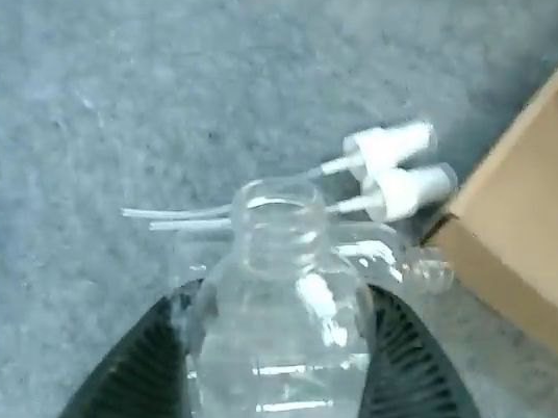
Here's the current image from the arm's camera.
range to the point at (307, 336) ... 11.2cm
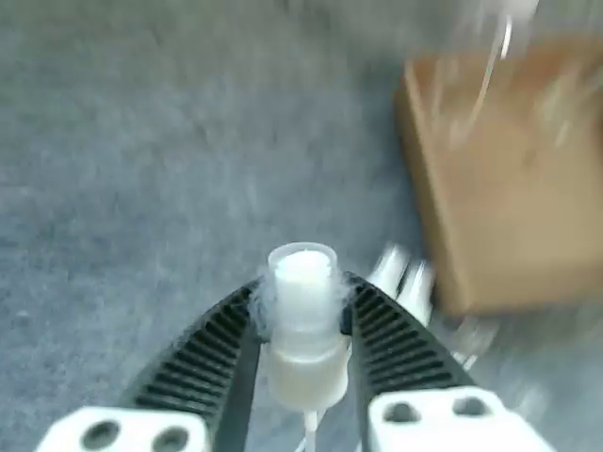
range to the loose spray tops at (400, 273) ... 26.5cm
